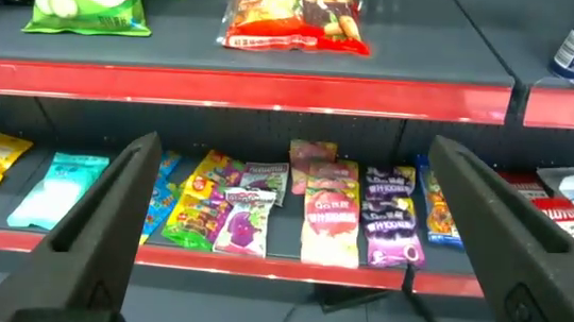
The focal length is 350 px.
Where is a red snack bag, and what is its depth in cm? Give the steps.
Location: (293, 7)
Edge pixels: (228, 10), (357, 10)
Size in pixels = 357 − 228 = 129 px
True size ≈ 15.9 cm
Distance from the camera = focal length × true size ÷ size in pixels = 350 × 15.9 ÷ 129 = 43.1 cm
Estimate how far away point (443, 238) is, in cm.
68.3
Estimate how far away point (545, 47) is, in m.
0.442
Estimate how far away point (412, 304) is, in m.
1.002
